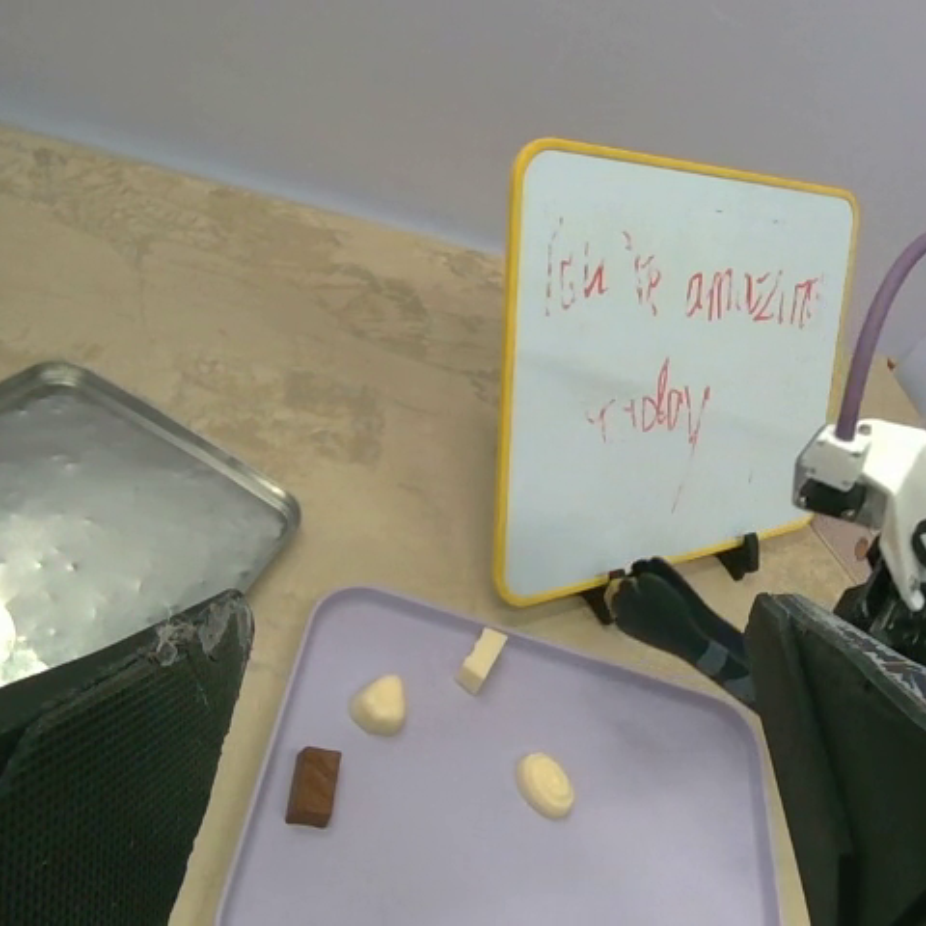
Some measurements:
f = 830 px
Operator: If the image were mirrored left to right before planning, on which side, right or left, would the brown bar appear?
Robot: right
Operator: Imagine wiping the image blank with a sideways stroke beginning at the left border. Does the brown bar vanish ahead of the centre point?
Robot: yes
